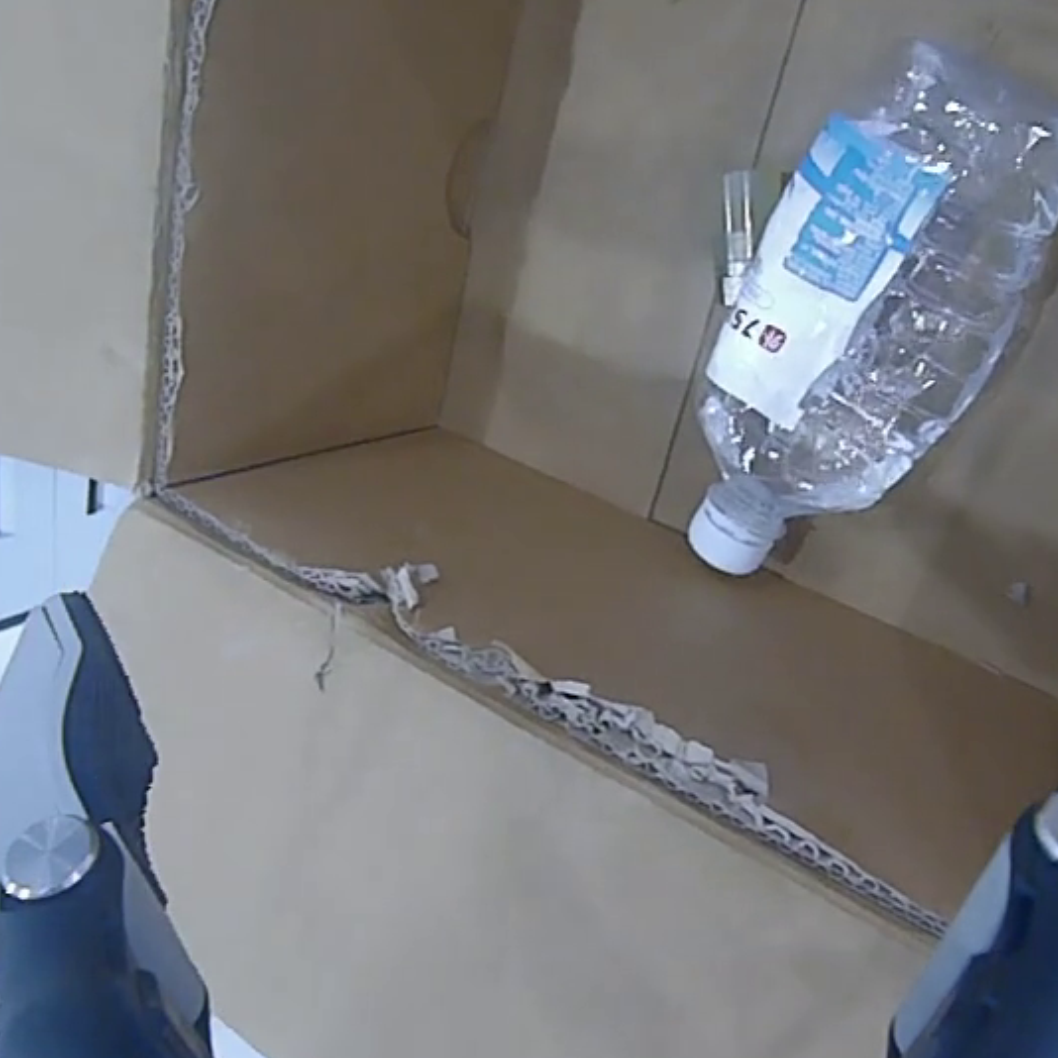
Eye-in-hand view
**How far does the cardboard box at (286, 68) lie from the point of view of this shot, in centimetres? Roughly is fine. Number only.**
30

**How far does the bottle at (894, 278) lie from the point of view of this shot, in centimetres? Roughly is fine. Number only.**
29

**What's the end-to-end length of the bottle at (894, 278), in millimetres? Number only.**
188

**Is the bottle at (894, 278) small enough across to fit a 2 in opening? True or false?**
false

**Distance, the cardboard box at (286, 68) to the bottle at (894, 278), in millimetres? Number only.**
205

